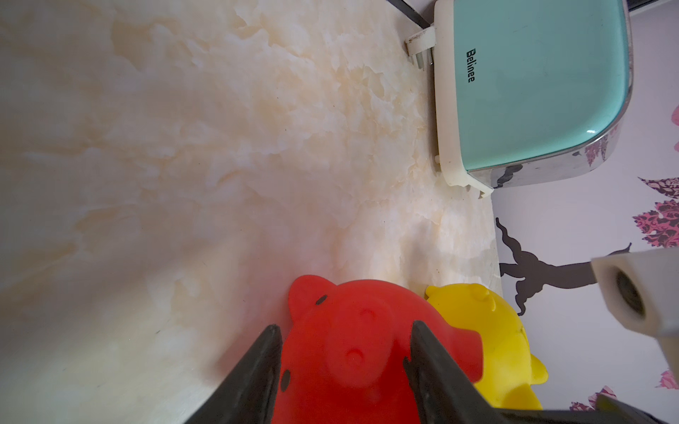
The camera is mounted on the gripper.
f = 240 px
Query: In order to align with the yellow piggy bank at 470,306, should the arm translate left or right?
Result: Right.
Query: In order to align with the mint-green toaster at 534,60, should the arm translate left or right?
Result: Right.
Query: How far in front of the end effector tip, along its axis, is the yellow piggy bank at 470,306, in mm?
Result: 103 millimeters.
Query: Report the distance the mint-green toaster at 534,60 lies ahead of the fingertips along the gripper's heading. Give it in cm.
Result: 25.8 centimeters.
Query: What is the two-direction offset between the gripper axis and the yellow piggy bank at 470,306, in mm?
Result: 125 millimeters right, 103 millimeters down.
